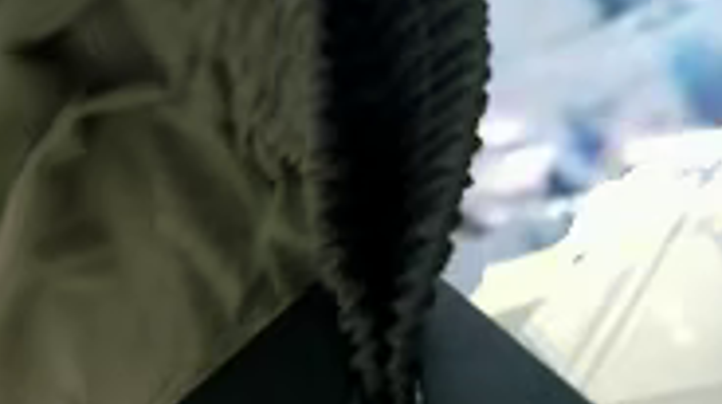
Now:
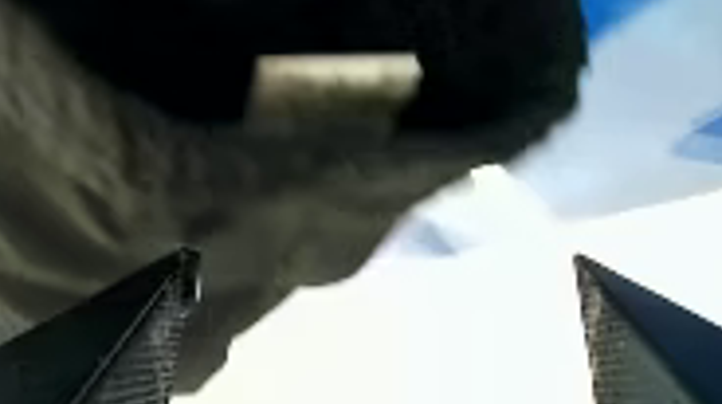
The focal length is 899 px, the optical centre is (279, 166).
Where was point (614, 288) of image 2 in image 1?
on the gripper
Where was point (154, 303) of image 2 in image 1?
on the gripper
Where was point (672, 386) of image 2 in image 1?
on the gripper
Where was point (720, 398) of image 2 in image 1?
on the gripper
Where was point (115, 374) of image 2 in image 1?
on the gripper
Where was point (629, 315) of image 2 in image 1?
on the gripper
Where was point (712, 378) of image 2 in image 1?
on the gripper
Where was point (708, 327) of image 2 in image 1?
on the gripper
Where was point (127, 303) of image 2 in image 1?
on the gripper
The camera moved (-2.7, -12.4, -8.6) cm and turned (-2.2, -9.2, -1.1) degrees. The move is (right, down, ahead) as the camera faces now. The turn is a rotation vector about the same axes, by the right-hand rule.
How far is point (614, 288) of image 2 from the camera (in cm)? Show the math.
Match in image 1: it moves with the camera, so can't triangulate
Depth ≈ 14.7 cm
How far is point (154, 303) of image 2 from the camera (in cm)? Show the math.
Match in image 1: it moves with the camera, so can't triangulate
Depth ≈ 14.4 cm
